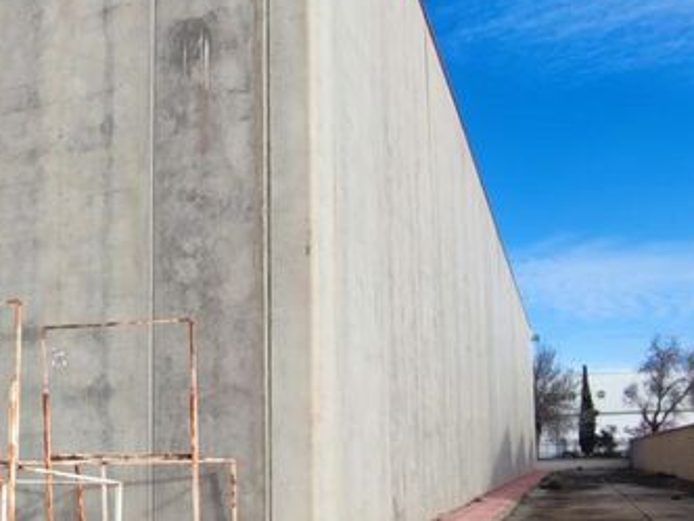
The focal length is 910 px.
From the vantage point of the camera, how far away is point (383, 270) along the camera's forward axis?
12.4 m

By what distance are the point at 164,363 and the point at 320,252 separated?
1947 millimetres

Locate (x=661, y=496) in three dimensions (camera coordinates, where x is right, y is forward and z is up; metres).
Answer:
(8.76, 26.79, -6.75)

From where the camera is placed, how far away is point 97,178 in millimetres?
9661

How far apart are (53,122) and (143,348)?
2840mm

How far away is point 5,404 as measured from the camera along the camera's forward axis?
9780mm

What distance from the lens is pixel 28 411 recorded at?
959 centimetres

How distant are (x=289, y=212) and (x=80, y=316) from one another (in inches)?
101

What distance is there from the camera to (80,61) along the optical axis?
10.0 metres

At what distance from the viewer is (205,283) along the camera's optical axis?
904cm

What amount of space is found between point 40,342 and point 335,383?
3.25 metres

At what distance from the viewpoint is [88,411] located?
9252mm

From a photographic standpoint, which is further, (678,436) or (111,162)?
(678,436)

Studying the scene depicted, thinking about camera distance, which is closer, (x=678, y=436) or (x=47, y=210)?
(x=47, y=210)

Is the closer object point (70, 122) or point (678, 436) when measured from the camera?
point (70, 122)

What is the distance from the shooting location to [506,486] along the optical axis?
33.1 m

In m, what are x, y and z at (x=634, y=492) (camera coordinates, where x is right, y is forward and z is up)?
(8.83, 29.48, -7.32)

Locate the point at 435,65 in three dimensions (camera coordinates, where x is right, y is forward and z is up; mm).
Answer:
(1814, 20499, 4151)

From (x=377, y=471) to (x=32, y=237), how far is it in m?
4.92

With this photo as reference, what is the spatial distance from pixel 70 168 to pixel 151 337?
7.10 ft

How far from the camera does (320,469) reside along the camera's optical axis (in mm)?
8477
